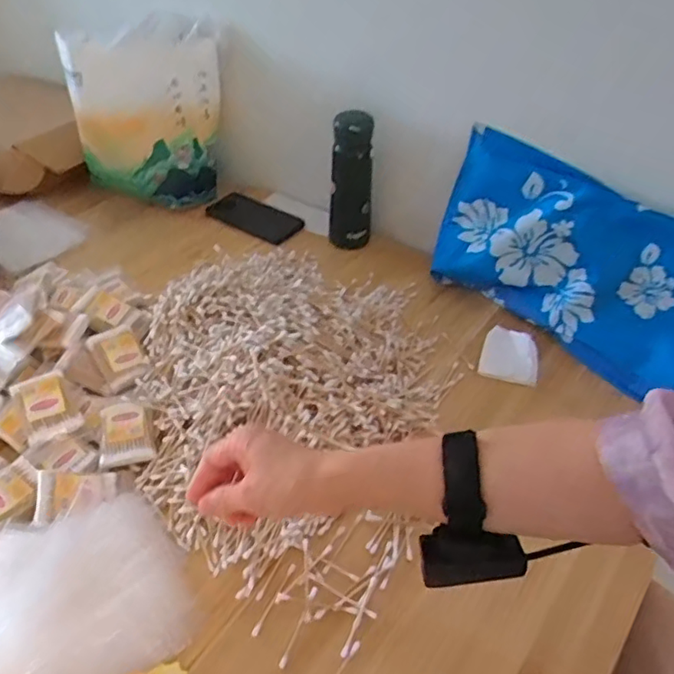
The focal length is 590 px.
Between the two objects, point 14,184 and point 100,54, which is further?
point 14,184

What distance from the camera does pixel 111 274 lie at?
74.0 centimetres

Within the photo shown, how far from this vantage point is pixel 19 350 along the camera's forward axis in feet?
2.01

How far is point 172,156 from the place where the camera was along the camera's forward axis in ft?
2.78

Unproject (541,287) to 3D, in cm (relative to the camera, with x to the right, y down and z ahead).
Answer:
(23.1, -5.5, 68.7)

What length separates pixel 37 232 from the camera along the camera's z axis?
872 millimetres

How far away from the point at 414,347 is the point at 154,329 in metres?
0.30

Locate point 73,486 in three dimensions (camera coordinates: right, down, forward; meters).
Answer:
(-0.249, 0.142, 0.534)

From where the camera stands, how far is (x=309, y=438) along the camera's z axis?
22.11 inches

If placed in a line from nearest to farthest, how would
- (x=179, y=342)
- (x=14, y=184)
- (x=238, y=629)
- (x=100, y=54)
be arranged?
(x=238, y=629) → (x=179, y=342) → (x=100, y=54) → (x=14, y=184)

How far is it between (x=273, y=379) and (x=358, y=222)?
0.972 feet

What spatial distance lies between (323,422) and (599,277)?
33.1 centimetres

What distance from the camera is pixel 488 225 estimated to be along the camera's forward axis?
688 mm

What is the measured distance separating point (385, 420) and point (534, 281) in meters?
0.24

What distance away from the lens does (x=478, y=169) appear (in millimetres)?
673

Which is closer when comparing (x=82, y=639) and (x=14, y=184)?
(x=82, y=639)

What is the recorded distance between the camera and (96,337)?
65.5 centimetres

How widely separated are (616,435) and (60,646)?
16.96 inches

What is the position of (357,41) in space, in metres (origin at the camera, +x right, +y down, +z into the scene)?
(0.027, -0.423, 0.863)

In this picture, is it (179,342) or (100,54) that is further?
(100,54)

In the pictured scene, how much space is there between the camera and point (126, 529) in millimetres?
503

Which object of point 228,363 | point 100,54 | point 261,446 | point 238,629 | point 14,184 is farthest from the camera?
point 14,184

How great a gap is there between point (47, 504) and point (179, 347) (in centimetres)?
20.8
